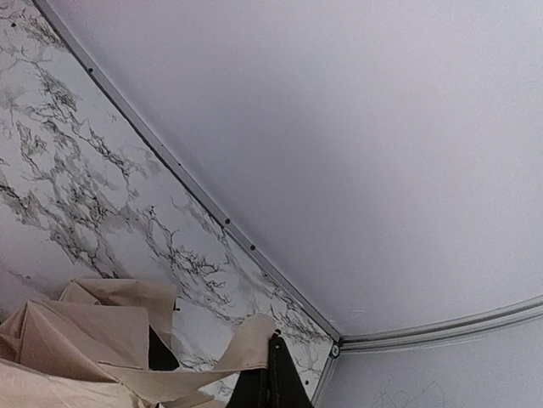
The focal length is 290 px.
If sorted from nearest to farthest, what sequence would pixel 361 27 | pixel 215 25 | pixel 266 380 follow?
pixel 266 380
pixel 361 27
pixel 215 25

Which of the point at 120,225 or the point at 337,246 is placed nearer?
the point at 120,225

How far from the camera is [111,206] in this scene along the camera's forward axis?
387 millimetres

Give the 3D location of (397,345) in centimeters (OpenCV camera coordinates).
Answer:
(28.2, 30.4, 52.8)

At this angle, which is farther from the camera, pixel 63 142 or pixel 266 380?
pixel 63 142

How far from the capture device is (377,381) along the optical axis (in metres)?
0.498

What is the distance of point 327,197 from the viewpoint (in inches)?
16.88

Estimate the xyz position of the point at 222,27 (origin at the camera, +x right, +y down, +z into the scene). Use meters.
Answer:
(-0.056, -0.231, 0.339)

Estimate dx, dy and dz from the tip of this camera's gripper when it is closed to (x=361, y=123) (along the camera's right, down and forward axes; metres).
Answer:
(0.120, -0.149, 0.250)

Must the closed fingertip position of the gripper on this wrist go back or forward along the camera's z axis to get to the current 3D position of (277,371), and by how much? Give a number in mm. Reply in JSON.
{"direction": "back", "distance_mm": 23}

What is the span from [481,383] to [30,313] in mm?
658

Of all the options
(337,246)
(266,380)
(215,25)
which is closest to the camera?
(266,380)

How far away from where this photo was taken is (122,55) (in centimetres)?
42.4

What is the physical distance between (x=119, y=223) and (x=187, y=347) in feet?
0.673

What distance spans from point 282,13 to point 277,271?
443 mm

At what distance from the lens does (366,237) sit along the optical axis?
43.9 centimetres

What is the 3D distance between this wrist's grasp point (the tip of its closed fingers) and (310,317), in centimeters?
51.9

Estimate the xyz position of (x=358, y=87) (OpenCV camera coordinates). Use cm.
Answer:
(11.2, -13.6, 31.9)

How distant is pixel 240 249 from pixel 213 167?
154 millimetres

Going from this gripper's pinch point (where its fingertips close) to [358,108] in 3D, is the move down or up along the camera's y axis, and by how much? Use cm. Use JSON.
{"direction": "up", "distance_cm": 16.6}

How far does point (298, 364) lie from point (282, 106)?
45.7cm

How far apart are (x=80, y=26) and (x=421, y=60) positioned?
58.1 cm

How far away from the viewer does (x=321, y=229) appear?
47.0 centimetres

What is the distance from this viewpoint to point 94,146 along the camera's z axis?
39.6 centimetres

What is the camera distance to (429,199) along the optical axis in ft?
1.171

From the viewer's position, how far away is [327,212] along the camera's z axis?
0.445m

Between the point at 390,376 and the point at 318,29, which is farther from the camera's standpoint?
the point at 390,376
